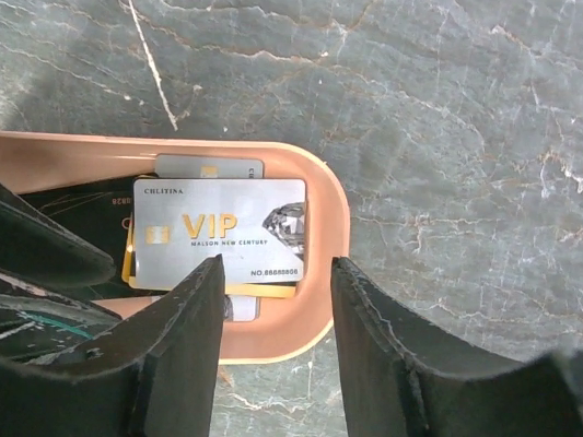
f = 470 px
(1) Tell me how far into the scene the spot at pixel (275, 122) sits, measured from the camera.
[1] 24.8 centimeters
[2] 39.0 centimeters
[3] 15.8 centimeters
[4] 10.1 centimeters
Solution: 1
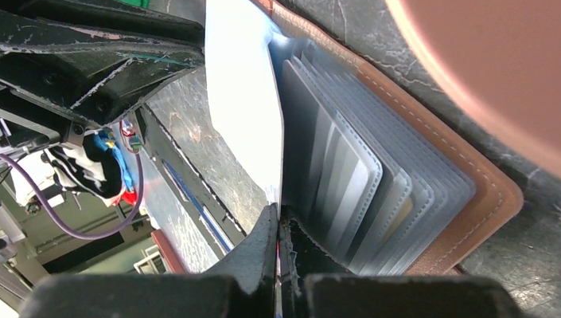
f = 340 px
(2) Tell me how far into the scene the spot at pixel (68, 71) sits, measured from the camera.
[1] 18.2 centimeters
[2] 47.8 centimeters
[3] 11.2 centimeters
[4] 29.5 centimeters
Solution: 1
